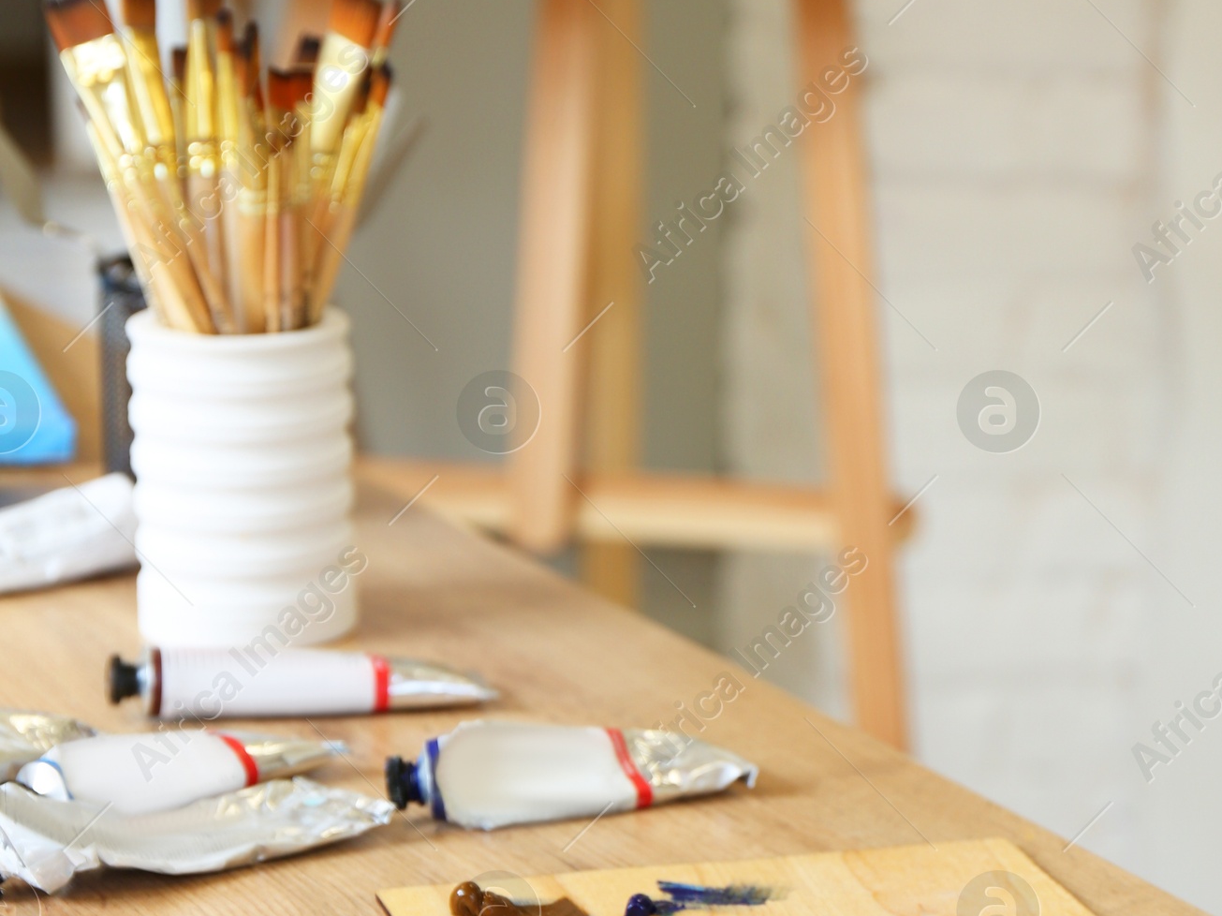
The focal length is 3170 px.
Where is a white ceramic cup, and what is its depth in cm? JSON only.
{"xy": [243, 480], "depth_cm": 113.3}
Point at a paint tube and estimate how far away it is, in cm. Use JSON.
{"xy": [286, 683], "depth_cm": 110.2}
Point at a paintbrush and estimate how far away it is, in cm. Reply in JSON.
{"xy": [205, 140], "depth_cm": 110.2}
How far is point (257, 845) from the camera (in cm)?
97.9
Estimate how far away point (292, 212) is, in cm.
111.7
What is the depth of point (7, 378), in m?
1.43
